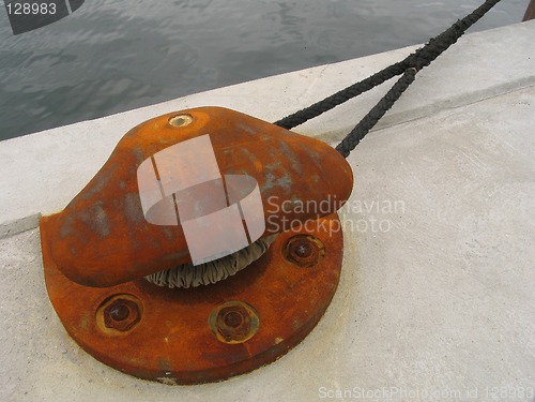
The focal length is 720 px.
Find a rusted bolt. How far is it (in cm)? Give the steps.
Position in the image: (233, 322)
Opposite edges: (208, 322), (259, 322)
Size in the image = 259 - 208 = 51 px
True size ~ 7.5 cm
Depth = focal length * true size / size in the image = 720 * 7.5 / 51 = 105.9 cm
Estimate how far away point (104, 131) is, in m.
1.47
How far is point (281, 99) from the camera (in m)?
1.54
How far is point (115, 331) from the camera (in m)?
1.05
